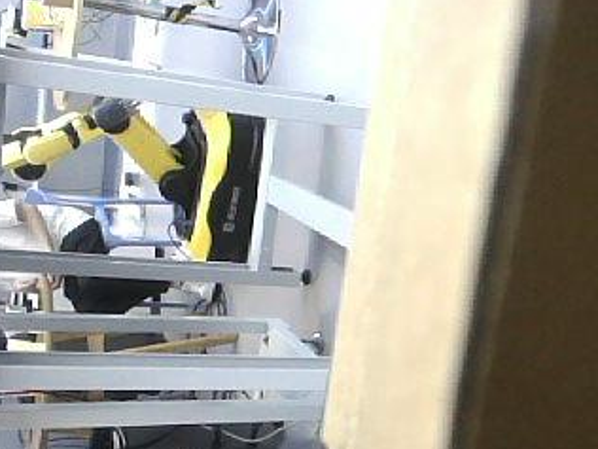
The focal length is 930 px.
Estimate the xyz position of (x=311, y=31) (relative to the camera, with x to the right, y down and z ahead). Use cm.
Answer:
(4.6, -68.5, 335.9)

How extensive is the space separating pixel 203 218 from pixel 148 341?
50.4cm

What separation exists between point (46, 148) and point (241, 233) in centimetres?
77.1

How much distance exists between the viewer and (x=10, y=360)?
1.868m

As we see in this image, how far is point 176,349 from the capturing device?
10.784 ft

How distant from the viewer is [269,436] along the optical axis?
2420mm

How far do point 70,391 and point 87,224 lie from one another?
2.046m

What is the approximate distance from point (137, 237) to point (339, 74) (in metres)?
1.581

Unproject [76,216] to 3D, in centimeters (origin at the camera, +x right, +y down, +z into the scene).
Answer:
(-99.9, -3.2, 428.9)

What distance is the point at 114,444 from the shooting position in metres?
2.358

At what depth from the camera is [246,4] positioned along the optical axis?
4073 mm

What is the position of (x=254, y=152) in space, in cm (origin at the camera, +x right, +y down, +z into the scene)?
(-16.4, -26.8, 351.2)

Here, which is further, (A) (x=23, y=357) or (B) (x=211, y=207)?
(B) (x=211, y=207)

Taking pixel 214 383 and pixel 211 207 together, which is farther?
pixel 211 207

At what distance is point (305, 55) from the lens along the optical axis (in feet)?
11.128

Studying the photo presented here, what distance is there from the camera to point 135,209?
4.438 metres

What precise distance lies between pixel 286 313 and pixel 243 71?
1.096 m

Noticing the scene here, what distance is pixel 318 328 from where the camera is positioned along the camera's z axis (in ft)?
10.531

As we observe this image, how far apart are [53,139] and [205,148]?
0.548 meters

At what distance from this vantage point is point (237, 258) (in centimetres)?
355.2
